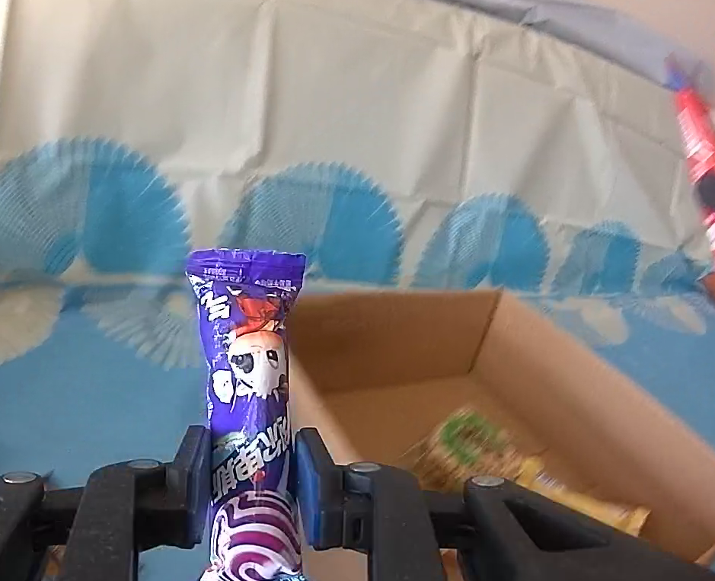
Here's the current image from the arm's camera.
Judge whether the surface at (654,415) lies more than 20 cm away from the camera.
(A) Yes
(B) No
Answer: A
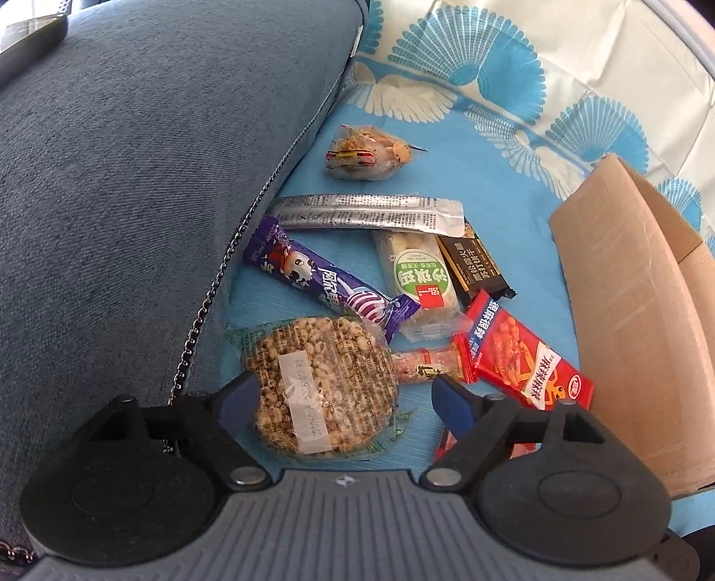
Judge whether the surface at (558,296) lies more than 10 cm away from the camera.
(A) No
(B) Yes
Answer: B
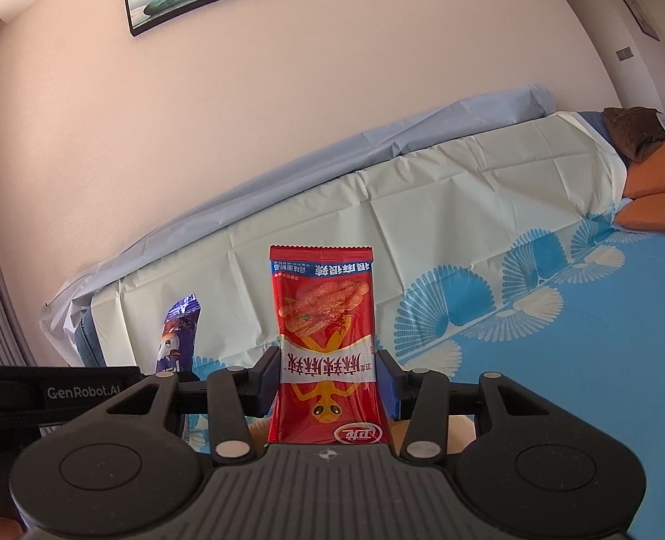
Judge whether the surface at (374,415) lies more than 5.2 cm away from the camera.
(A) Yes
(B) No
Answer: A
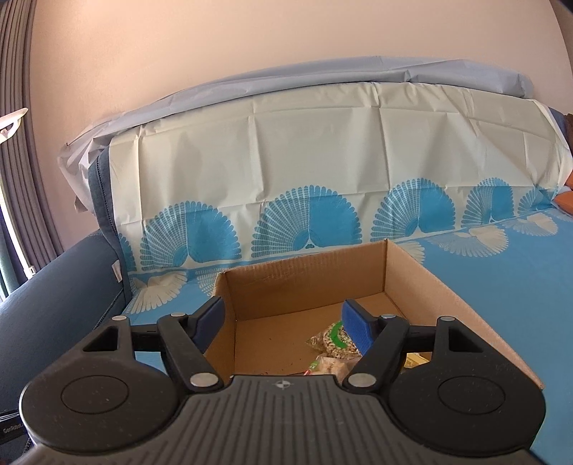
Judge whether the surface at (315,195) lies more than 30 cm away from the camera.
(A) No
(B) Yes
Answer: B
